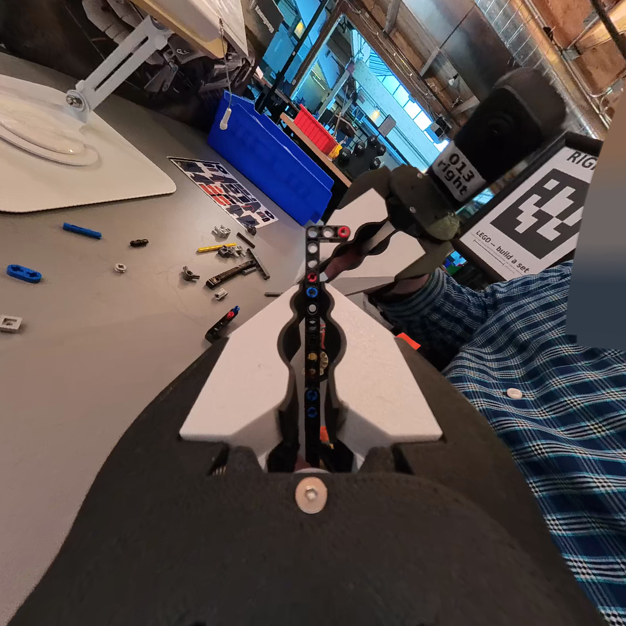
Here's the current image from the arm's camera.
The depth offset of the spot at pixel 569,141 relative to the plaid sleeve at 542,389 is 33.7 centimeters.
The straight-line distance between the sticker sheet at 223,191 and the red pin at 311,277 is 41.1 centimeters.
Of the blue bin at 271,162 and the long black beam at 312,250, the one farther from the camera is the blue bin.
